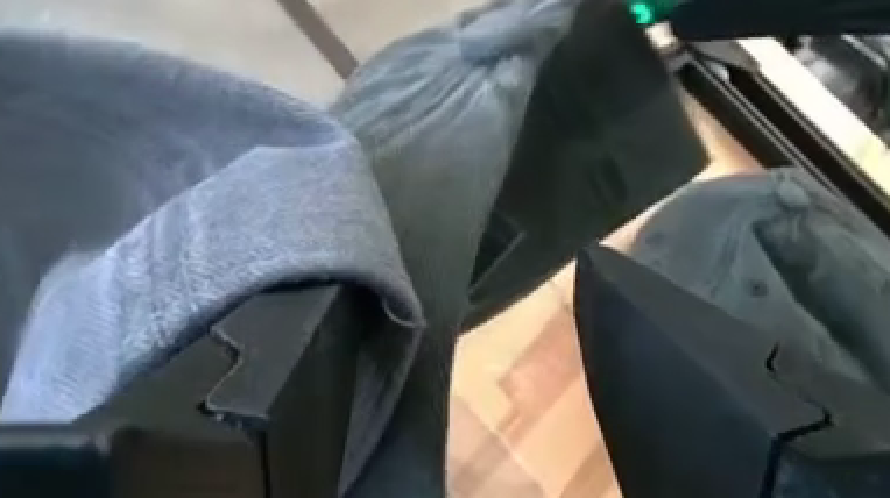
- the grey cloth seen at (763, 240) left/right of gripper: Right.
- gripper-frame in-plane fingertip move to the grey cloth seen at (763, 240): Right 0.16 meters; down 0.12 meters.
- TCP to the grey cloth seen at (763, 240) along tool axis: 0.24 meters.
